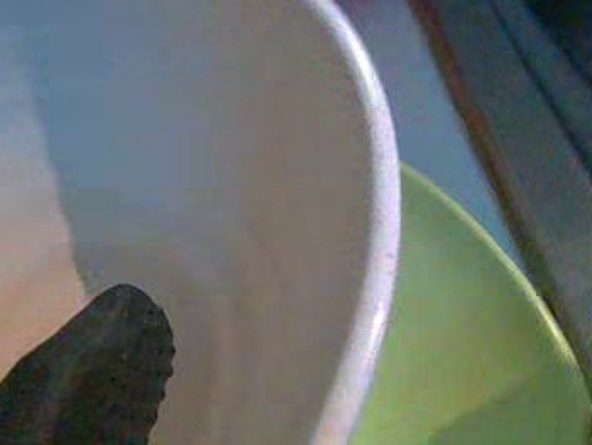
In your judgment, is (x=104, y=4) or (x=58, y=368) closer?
(x=58, y=368)

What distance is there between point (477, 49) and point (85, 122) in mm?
126

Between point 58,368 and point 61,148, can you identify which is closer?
point 58,368

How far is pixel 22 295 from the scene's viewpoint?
16.3 centimetres

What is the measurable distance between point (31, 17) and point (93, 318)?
3.32 inches

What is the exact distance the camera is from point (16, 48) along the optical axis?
149 millimetres

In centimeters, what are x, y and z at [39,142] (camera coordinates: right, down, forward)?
(-5.9, -1.8, 15.9)

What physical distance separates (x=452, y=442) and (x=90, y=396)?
0.071 meters

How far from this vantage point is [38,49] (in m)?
0.149

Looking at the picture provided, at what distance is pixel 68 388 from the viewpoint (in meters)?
0.071

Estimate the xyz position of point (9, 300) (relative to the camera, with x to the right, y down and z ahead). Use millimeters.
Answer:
(-69, 19, 163)

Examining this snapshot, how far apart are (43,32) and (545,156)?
123 millimetres

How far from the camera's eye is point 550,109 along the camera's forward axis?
0.188m

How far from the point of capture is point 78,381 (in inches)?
2.84

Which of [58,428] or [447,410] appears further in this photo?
[447,410]

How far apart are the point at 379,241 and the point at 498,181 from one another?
0.105 meters

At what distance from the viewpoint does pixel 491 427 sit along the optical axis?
0.385ft

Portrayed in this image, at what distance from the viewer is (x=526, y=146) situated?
7.05 inches

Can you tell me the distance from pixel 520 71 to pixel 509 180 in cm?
4.9

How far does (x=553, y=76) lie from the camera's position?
0.198 metres

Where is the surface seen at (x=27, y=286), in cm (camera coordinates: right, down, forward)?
(-6.4, 1.6, 16.3)

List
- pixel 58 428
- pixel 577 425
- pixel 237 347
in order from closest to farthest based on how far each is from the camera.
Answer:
pixel 58 428
pixel 577 425
pixel 237 347

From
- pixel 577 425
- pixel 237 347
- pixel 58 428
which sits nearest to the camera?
pixel 58 428
